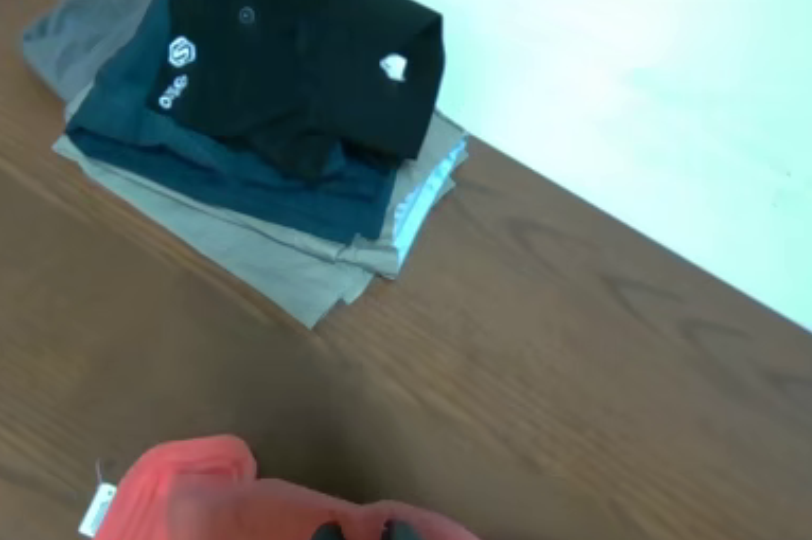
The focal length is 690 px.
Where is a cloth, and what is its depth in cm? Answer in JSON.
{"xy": [280, 79], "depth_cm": 53.9}
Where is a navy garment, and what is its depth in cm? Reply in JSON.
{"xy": [130, 136], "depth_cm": 51.7}
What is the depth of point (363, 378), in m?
0.532
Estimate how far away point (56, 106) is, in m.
0.578
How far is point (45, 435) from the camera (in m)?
0.429
